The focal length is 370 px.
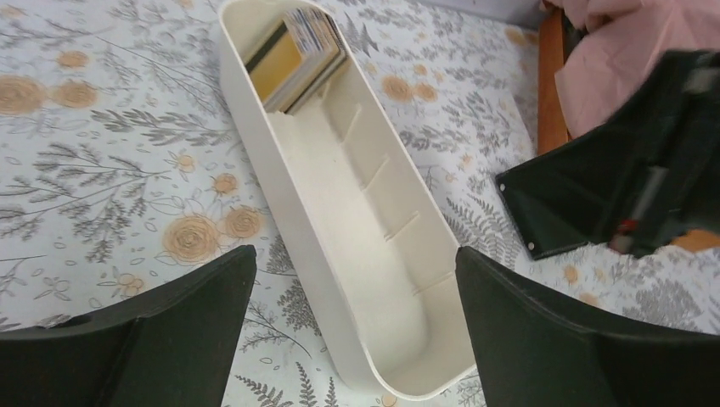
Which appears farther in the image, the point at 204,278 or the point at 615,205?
the point at 615,205

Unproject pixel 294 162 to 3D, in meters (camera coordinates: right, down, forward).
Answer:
(-0.064, -0.043, 0.346)

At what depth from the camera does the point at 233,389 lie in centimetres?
24.9

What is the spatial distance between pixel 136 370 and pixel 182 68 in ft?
1.14

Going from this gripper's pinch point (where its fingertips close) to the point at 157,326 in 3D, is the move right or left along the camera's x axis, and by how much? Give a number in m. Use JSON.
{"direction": "left", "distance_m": 0.042}

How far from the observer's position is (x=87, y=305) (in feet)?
0.79

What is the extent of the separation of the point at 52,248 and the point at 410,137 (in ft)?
1.09

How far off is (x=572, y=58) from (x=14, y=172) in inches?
22.28

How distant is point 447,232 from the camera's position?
0.910 feet

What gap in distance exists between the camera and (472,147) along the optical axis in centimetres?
44.0

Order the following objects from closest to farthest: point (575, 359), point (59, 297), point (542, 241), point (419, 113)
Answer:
point (575, 359)
point (59, 297)
point (542, 241)
point (419, 113)

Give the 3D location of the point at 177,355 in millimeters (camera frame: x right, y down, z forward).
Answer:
(-44, 35, 86)

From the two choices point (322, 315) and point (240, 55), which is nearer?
point (322, 315)

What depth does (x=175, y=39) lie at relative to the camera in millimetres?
361

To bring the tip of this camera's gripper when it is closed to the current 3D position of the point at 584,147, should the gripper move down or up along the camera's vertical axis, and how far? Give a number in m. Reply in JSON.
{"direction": "up", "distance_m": 0.053}

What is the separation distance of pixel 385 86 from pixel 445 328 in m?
0.28

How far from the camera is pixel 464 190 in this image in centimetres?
40.5

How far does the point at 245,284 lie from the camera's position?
0.14 meters

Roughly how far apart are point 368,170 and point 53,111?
0.865ft

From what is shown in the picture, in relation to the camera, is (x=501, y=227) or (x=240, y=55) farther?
(x=501, y=227)

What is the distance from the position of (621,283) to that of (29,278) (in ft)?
1.83

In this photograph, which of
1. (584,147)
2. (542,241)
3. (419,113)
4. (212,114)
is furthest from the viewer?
(419,113)

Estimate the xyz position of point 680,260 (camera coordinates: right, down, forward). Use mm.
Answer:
(426, 71, 483)

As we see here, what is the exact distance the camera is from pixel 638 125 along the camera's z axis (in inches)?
7.16

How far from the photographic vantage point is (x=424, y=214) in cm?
29.3

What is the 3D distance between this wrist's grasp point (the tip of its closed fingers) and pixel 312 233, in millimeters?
99

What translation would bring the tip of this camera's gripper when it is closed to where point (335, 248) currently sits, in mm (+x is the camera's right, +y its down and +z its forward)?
(-21, 18, 172)
